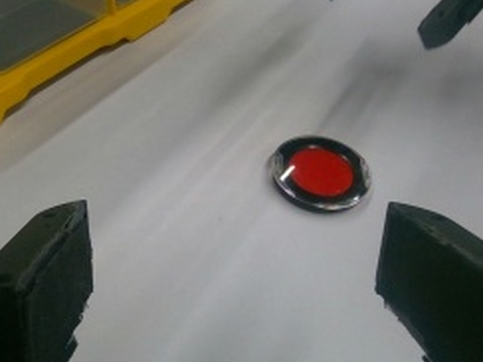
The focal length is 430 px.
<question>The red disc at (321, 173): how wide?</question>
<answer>around 3.9 cm</answer>
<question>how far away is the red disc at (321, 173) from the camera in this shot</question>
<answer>around 27.2 cm</answer>
